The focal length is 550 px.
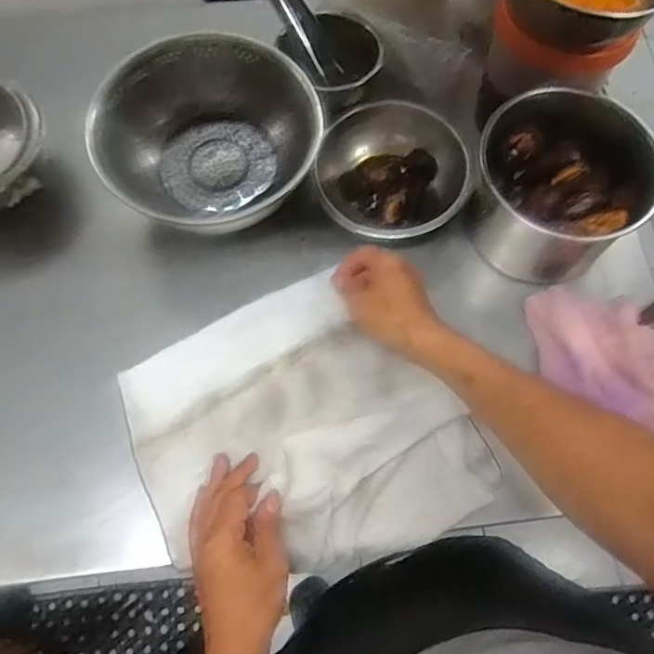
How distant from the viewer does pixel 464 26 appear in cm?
70.6

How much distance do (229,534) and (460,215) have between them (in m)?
0.391

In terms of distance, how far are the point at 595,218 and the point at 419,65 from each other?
10.04 inches

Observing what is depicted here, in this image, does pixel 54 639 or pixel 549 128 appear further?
pixel 54 639

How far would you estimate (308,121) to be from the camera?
575mm

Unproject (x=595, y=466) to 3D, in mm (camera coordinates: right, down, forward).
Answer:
(185, 96, 372)

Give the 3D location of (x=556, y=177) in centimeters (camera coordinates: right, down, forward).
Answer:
(22.9, -14.9, 53.7)

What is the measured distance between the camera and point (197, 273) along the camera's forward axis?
62.6 centimetres

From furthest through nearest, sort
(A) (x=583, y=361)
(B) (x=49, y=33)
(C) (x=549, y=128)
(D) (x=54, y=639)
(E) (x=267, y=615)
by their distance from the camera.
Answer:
(D) (x=54, y=639), (B) (x=49, y=33), (C) (x=549, y=128), (A) (x=583, y=361), (E) (x=267, y=615)

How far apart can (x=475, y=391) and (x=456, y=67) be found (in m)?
0.379

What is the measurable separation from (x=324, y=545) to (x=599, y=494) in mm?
244

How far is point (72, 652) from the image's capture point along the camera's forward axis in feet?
4.049

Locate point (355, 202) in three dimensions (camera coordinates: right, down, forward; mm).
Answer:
(33, -143, 627)

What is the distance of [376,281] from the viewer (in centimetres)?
50.0

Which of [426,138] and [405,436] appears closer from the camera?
[405,436]

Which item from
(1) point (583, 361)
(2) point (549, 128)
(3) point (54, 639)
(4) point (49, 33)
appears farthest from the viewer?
(3) point (54, 639)

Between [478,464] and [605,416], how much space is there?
169 mm

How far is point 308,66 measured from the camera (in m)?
0.619

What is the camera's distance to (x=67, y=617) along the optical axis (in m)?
1.258

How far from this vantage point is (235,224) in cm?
55.2

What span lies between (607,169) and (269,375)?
0.405 meters

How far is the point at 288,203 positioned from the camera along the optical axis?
61.2cm

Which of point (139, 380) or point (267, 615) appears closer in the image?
point (267, 615)
